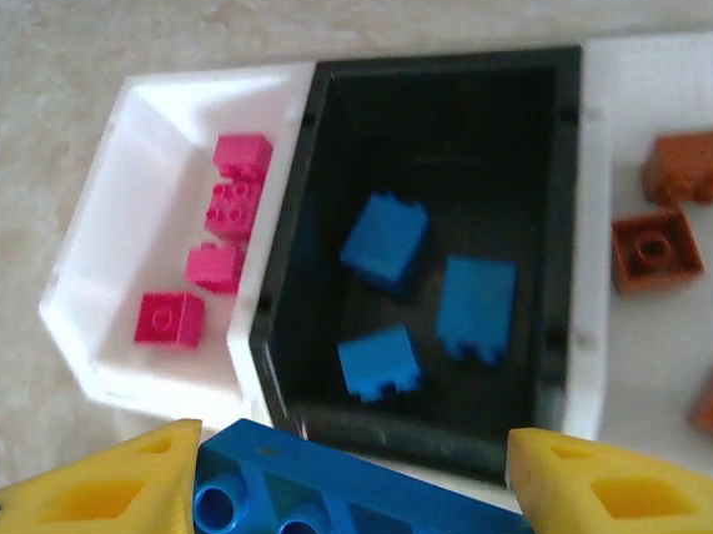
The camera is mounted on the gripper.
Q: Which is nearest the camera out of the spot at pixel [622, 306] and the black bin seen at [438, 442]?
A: black bin seen at [438, 442]
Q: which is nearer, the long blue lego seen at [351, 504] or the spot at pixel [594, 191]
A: long blue lego seen at [351, 504]
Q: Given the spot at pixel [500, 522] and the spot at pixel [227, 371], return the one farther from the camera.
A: spot at pixel [227, 371]
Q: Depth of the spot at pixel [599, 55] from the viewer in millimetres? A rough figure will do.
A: 195
